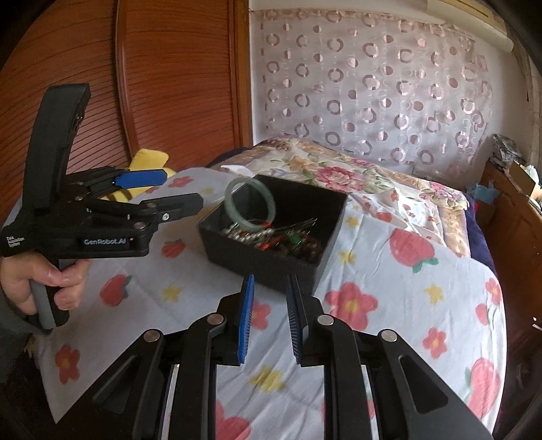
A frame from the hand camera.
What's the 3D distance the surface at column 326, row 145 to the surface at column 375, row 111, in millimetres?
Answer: Estimated: 626 mm.
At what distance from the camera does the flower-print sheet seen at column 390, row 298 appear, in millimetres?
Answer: The flower-print sheet seen at column 390, row 298 sits about 190 mm away.
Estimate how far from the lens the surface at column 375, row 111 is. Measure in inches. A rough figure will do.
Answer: The camera is 58 in from the surface at column 375, row 111.
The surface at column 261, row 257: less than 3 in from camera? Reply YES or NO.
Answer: NO
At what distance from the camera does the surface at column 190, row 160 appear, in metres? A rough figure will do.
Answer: Roughly 1.01 m from the viewpoint.
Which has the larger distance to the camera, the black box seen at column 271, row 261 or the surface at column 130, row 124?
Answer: The surface at column 130, row 124 sits farther back.
